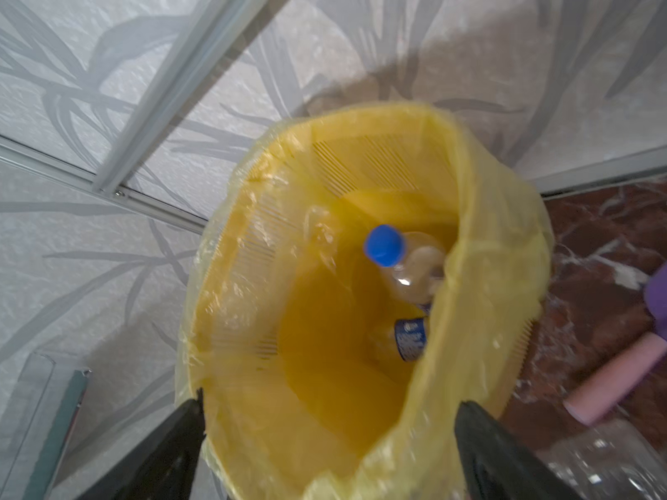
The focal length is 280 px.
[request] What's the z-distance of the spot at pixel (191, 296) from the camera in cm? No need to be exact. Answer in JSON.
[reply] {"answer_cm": 29}
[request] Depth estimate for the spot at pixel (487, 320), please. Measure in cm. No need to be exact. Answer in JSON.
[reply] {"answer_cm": 13}
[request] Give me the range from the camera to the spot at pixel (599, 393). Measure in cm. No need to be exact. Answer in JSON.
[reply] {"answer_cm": 28}
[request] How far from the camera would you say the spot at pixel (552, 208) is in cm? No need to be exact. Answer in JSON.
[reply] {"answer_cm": 37}
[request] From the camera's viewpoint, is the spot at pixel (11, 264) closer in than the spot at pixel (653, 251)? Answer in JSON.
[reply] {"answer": false}
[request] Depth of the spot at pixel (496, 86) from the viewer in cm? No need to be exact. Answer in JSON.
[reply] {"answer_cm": 29}
